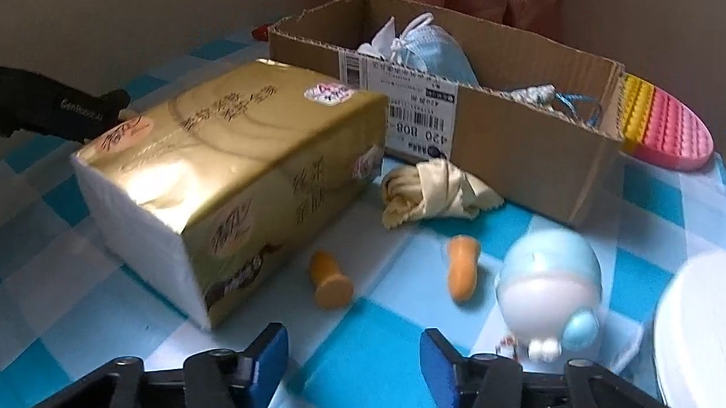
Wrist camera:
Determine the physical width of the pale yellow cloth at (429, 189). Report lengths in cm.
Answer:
That'd be about 3.1 centimeters.
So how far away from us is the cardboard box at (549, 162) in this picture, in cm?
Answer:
21.7 centimeters.
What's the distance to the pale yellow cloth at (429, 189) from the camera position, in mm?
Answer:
The camera is 216 millimeters from the pale yellow cloth at (429, 189).
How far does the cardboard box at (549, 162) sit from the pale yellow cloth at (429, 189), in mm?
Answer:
Straight line: 70 millimeters.
